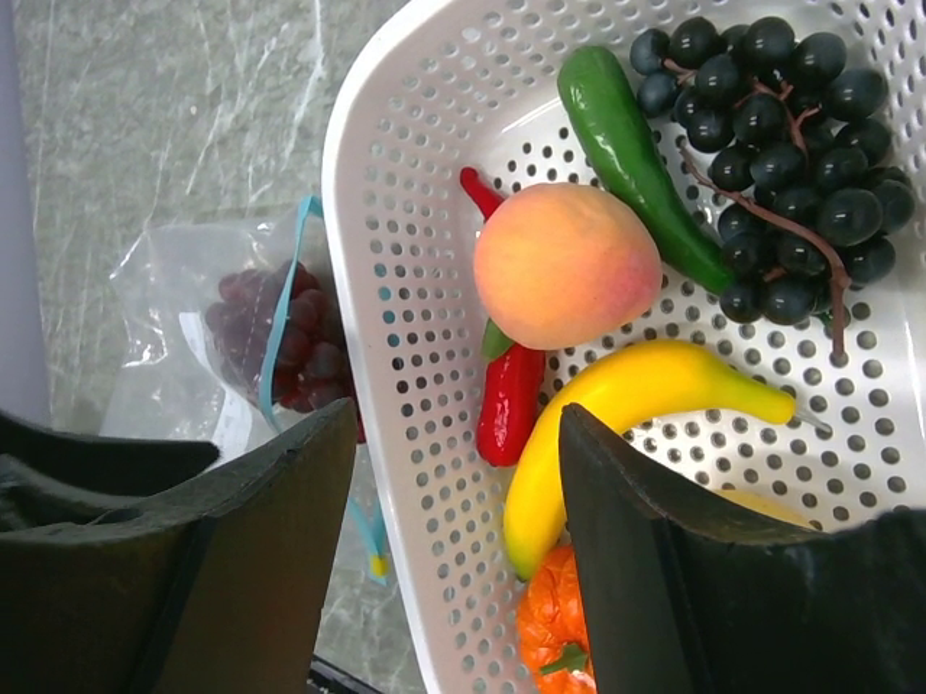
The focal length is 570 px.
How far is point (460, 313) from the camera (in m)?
0.31
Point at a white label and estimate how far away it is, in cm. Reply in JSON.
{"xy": [236, 418], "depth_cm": 46.9}
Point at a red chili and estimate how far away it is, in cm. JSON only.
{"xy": [515, 375], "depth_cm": 28.4}
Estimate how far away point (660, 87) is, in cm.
24.1
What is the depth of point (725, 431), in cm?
26.0
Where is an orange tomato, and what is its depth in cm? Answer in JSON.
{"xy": [551, 618], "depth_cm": 26.2}
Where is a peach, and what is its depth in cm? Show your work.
Position in the image: (567, 259)
Opposite edges: (483, 302), (641, 223)
Size in pixels = sqrt((641 - 483)^2 + (302 - 223)^2) = 177 px
True size ≈ 7.1 cm
Depth = focal length * true size / size in pixels = 570 * 7.1 / 177 = 22.9 cm
